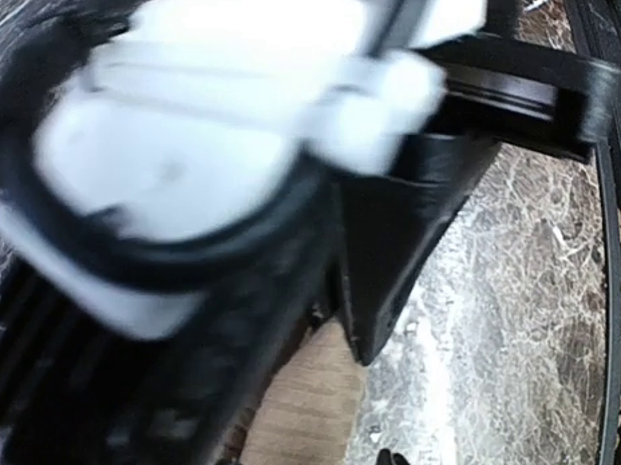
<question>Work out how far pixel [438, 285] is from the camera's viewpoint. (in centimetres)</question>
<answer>I'd say 16.9 centimetres.</answer>
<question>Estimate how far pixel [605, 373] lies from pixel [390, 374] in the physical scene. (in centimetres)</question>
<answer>Roughly 9.8 centimetres in a straight line.</answer>
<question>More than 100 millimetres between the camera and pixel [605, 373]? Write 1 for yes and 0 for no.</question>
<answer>1</answer>
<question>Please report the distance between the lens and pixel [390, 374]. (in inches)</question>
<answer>Roughly 6.2 inches.</answer>
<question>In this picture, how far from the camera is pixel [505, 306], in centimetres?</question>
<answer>About 16.9 centimetres.</answer>
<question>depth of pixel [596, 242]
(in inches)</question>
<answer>Close to 7.1 inches.</answer>
